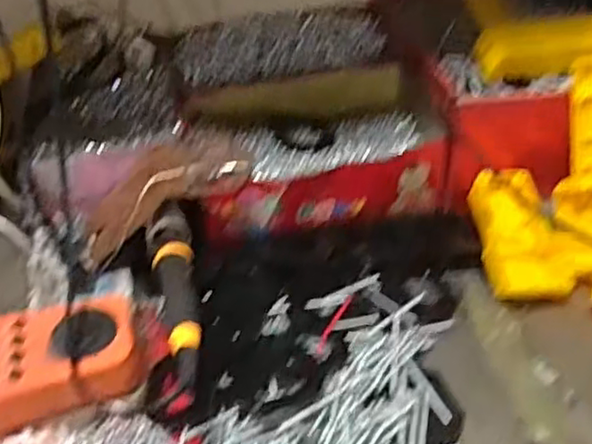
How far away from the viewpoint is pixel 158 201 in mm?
483

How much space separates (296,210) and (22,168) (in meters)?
0.221

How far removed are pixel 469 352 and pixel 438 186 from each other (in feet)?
0.494

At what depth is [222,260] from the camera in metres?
0.525

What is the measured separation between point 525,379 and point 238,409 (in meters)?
0.193

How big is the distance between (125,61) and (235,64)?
106 millimetres

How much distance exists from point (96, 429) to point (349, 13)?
47.9 cm

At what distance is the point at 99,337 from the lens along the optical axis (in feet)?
1.358

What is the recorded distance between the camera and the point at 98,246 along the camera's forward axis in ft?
1.665

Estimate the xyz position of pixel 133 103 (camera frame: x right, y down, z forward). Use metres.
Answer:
(-0.159, -0.116, 0.654)

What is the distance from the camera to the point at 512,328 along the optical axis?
0.484 m

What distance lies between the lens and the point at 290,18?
27.49 inches

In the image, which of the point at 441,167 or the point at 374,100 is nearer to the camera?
the point at 441,167

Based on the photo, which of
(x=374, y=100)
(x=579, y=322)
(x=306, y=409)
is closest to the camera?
(x=306, y=409)

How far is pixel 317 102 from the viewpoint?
63.1 centimetres

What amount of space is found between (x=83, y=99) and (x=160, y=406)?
341 millimetres

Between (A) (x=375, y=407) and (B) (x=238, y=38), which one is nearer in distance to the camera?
(A) (x=375, y=407)

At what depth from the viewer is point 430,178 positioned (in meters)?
0.542

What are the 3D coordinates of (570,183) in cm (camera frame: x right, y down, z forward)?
(21.7, -3.1, 52.7)

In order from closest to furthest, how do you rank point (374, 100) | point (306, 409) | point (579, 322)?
point (306, 409), point (579, 322), point (374, 100)

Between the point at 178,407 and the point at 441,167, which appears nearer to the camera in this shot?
the point at 178,407

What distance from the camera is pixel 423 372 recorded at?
1.441ft

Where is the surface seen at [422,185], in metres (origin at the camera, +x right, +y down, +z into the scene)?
(0.103, -0.029, 0.543)
